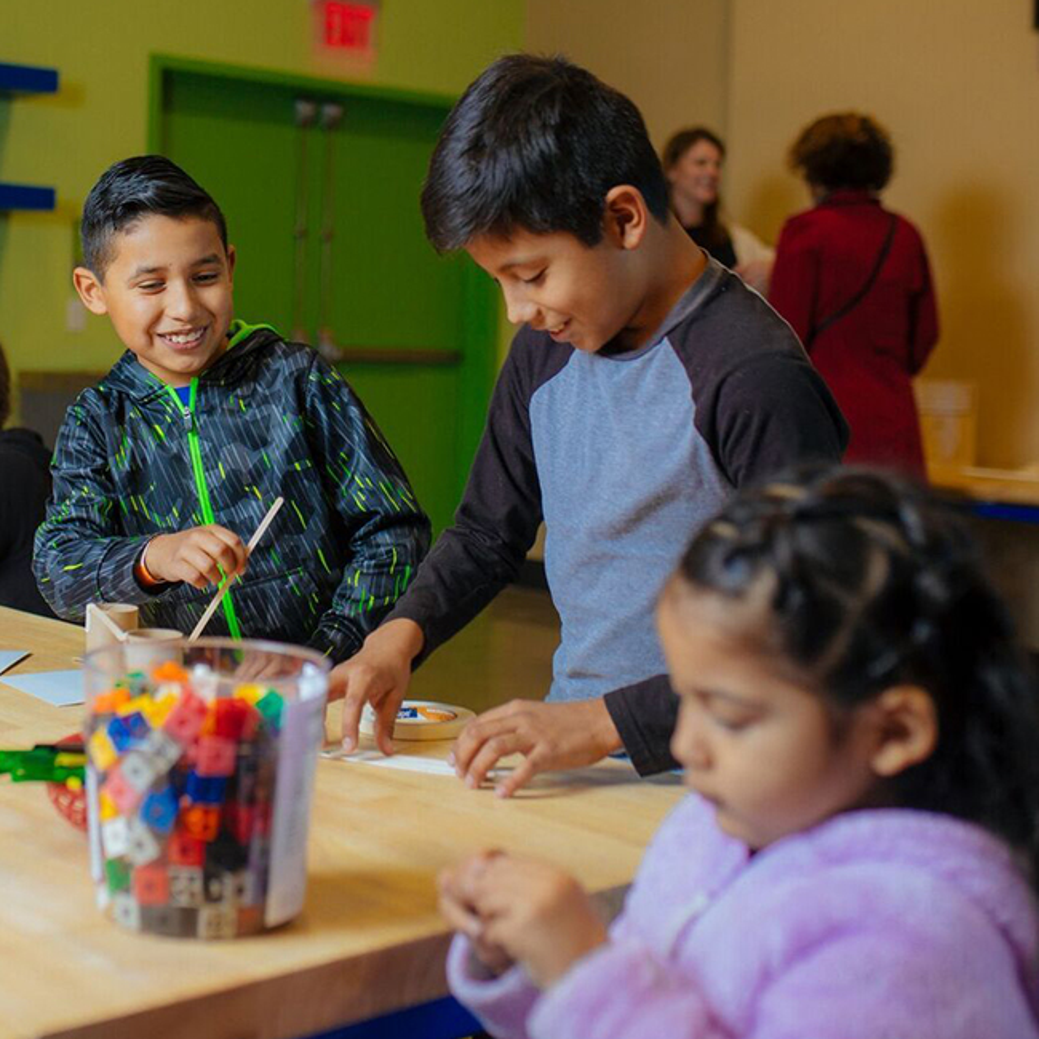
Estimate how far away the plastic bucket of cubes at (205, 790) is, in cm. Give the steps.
Endpoints: (205, 639), (205, 939)
Real size ~ 19.1 cm
Size in the image = 939 - 639 = 300 px
Focal length ~ 1620 px
Distance = focal length * real size / size in the image = 1620 * 19.1 / 300 = 103.1 cm
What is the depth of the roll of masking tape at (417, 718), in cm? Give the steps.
Endpoints: (363, 710), (474, 716)
Real size ~ 10.9 cm
Size in the image = sqrt((474 - 363)**2 + (716 - 710)**2) = 111 px
Distance = focal length * real size / size in the image = 1620 * 10.9 / 111 = 159.1 cm
